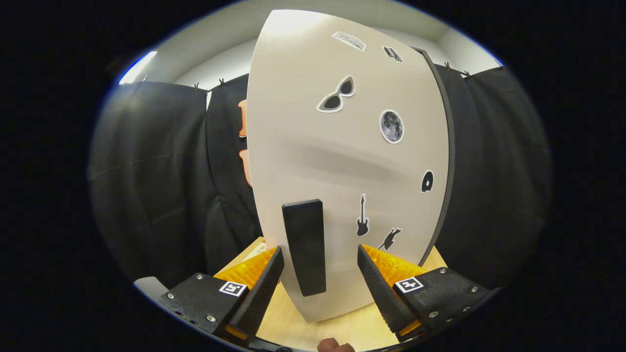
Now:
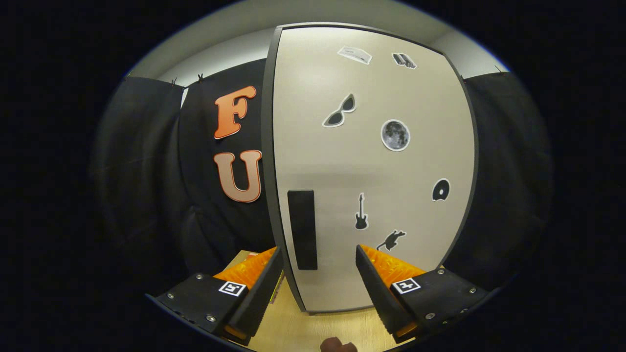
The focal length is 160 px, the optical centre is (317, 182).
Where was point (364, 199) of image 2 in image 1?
moved
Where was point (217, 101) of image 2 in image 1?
[240, 104]
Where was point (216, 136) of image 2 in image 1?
[240, 134]
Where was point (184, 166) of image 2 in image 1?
[211, 160]
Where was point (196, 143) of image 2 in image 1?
[222, 140]
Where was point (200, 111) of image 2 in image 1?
[224, 112]
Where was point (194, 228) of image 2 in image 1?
[218, 216]
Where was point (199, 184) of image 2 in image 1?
[225, 176]
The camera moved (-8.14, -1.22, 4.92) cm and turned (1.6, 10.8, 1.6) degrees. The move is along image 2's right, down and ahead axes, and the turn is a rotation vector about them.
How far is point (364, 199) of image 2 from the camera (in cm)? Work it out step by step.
Same point in image 1: it moved, so can't triangulate
Estimated depth ~ 20.6 cm
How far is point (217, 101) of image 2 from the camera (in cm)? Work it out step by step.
Same point in image 1: (240, 104)
Lens distortion: too large to triangulate
Estimated depth ~ 67.0 cm
